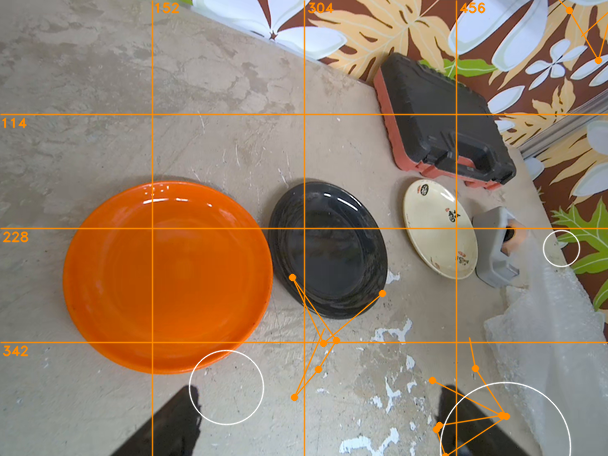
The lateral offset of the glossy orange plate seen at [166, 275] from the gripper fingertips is 5.0 in to the left.
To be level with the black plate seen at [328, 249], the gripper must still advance 8.5 in.
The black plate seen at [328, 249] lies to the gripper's right.
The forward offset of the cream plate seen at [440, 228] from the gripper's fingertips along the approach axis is 13.5 in.
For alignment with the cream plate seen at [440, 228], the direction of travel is right.
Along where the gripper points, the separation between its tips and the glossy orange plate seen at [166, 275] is 5.2 in.
